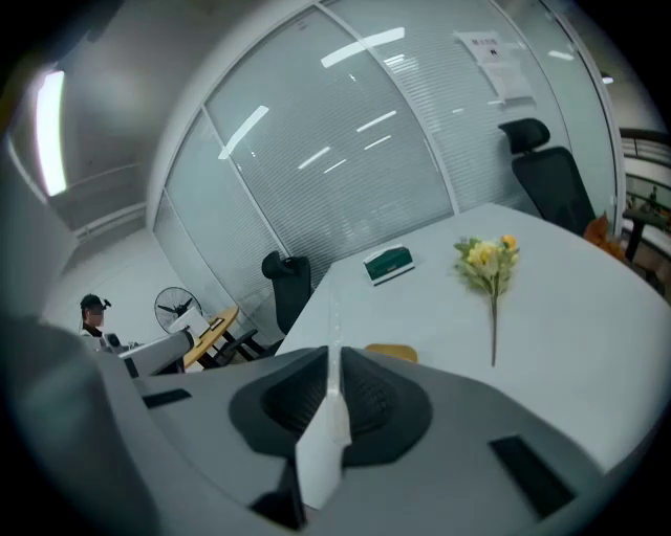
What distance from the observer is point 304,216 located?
0.951 meters

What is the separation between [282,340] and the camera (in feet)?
3.681

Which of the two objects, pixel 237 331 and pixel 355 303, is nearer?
pixel 355 303

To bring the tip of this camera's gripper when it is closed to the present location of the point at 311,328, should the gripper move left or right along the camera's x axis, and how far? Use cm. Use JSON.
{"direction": "left", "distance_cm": 8.1}

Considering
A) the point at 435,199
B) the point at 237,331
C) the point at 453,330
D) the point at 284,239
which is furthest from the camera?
the point at 237,331

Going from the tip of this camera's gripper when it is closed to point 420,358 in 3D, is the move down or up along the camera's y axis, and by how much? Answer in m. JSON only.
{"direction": "down", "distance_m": 0.116}

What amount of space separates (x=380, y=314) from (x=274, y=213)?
936 mm

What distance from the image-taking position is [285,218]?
3.239 ft

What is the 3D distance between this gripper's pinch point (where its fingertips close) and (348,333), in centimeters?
33.2

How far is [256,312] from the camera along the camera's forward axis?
1.593m

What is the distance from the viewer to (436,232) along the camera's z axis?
654 millimetres

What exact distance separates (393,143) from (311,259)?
846mm

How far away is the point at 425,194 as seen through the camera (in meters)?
0.725

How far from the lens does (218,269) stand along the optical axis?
56.52 inches

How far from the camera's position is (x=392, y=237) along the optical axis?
0.880 meters

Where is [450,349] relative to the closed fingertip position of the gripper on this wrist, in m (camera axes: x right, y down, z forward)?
(0.213, 0.095, 0.129)

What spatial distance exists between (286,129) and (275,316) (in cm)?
157.4

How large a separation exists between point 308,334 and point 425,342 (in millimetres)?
350

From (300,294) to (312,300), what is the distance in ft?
0.860

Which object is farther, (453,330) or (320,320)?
(320,320)

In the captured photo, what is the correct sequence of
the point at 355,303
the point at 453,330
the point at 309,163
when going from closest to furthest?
the point at 453,330, the point at 355,303, the point at 309,163

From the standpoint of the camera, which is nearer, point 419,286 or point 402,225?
point 419,286

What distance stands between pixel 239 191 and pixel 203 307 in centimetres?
211.8

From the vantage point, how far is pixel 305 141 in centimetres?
73.3

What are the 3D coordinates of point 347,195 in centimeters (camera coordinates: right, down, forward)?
(5.4, -40.9, 83.1)

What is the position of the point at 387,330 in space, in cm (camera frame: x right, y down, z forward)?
(11.9, 14.9, 35.7)

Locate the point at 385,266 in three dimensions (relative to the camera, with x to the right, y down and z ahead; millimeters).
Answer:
(157, -7, 511)
